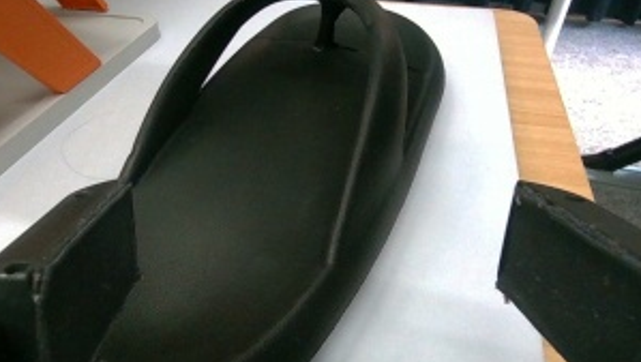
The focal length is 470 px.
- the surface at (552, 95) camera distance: 316 millimetres
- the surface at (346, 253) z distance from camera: 146 millimetres
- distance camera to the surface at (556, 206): 89 millimetres
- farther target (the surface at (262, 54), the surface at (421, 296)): The surface at (262, 54)
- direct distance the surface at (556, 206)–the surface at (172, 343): 99 millimetres
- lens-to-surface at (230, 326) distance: 129 millimetres
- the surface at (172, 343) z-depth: 125 millimetres
